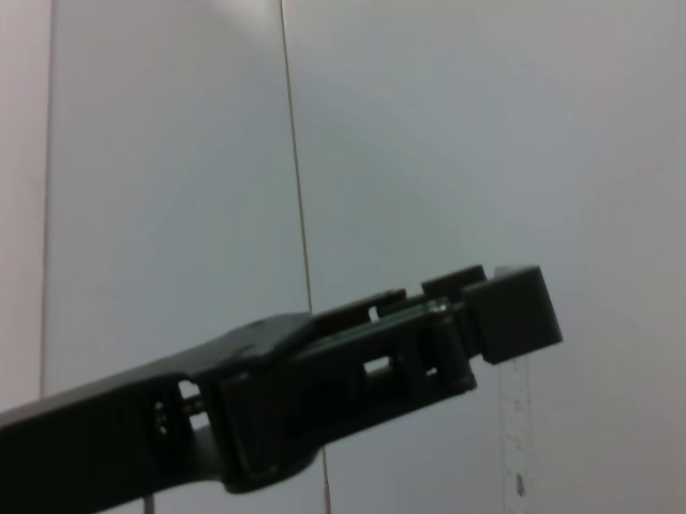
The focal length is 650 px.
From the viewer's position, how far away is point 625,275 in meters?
0.455

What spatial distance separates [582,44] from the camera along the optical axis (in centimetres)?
50.0

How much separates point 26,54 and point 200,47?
0.262 meters

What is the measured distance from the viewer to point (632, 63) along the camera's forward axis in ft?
1.570

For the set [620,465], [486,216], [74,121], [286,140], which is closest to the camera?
[620,465]

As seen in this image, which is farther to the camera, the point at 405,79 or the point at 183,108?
the point at 183,108

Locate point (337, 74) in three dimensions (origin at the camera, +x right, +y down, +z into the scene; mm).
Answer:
(-12, -175, 617)

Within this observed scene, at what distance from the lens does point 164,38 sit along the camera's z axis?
2.462 feet

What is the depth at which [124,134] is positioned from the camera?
756 mm

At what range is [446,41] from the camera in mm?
562

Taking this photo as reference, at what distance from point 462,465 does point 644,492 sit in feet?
0.408

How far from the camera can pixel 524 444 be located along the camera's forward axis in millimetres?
468

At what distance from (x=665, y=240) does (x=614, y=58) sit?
0.470 ft

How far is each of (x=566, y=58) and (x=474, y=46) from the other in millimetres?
79

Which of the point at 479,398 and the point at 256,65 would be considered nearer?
the point at 479,398

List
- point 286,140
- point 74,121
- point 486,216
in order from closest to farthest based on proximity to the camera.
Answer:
point 486,216 < point 286,140 < point 74,121

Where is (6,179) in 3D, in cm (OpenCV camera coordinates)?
(-40.5, -9.4, 77.5)

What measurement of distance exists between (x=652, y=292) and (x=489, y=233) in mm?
124

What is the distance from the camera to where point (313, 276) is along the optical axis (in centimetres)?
59.0

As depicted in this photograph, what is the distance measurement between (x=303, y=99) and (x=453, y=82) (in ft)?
0.512

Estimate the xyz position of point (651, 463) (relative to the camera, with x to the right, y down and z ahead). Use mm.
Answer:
(196, 134, 427)

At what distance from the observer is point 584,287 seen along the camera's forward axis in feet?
1.532

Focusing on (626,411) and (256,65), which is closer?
(626,411)
